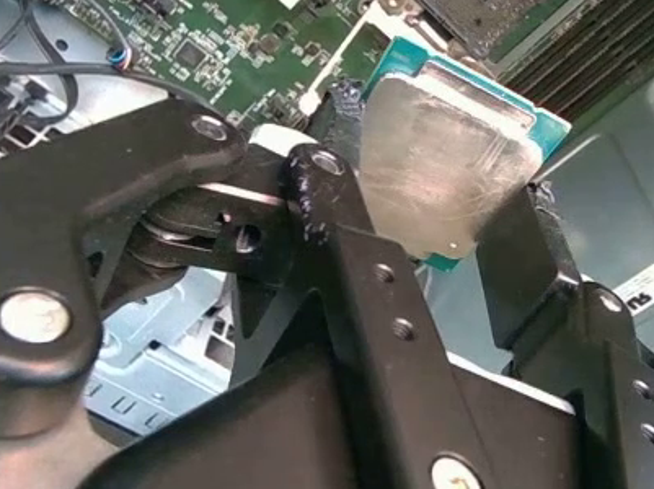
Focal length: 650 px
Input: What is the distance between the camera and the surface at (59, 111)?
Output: Depth: 35.0 cm.
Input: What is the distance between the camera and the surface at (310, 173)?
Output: Depth: 11.0 cm.
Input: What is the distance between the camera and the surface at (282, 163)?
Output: Depth: 11.8 cm.
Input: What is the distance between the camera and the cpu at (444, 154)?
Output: Depth: 13.9 cm.
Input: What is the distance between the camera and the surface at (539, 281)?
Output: Depth: 12.4 cm.
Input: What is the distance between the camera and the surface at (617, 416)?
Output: Depth: 8.3 cm.
